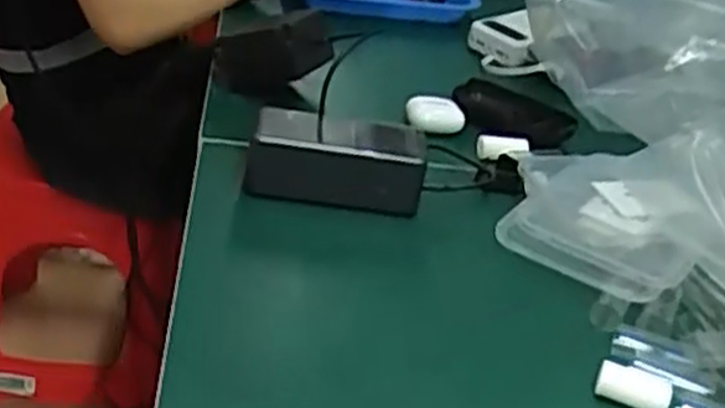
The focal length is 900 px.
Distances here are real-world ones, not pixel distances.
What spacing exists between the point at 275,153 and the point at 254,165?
0.022 meters

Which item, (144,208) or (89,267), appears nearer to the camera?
(144,208)

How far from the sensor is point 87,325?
1.530m

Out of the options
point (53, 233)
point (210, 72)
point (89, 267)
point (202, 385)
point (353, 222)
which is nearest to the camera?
point (202, 385)

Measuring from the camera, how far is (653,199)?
71.0 centimetres

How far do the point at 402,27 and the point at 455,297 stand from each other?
1.663 ft

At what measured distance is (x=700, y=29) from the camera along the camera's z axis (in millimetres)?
817

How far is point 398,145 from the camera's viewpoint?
67.7 cm

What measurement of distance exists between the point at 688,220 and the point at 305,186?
28.8 cm

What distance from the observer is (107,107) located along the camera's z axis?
92.7 centimetres

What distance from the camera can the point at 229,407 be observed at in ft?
1.683

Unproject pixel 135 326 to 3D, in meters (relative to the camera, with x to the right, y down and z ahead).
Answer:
(-0.284, 0.153, 1.131)

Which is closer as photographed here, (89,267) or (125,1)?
(125,1)

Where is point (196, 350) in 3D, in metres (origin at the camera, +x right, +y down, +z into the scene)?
(-0.101, 0.089, 0.551)

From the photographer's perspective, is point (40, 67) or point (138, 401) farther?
point (138, 401)

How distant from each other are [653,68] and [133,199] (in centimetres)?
61.6

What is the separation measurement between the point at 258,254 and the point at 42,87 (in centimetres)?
47.9

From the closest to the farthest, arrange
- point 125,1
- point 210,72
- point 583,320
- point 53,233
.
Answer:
point 583,320 < point 210,72 < point 125,1 < point 53,233

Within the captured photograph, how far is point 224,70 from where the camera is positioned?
843 mm

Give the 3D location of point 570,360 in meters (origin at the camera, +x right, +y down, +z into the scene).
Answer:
(0.128, 0.096, 0.566)

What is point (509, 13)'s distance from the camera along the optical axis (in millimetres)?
1059

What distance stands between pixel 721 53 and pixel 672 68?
0.043 metres

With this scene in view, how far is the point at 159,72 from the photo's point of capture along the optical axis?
871 mm
